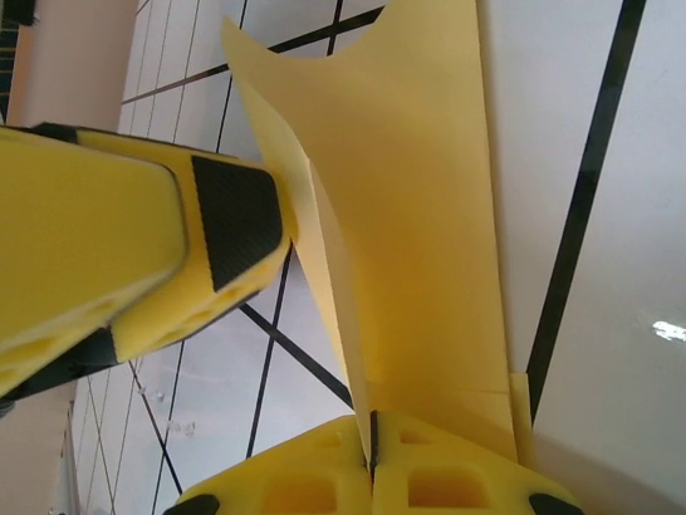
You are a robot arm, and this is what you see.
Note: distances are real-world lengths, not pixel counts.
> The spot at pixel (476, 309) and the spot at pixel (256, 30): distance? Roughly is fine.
Approximately 0.18 m
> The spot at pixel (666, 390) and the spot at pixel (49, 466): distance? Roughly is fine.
Approximately 0.80 m
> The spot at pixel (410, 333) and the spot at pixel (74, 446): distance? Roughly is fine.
Approximately 0.61 m
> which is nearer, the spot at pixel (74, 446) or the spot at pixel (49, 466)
The spot at pixel (74, 446)
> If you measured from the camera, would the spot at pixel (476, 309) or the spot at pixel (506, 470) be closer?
The spot at pixel (506, 470)
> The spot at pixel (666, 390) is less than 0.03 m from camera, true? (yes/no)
No
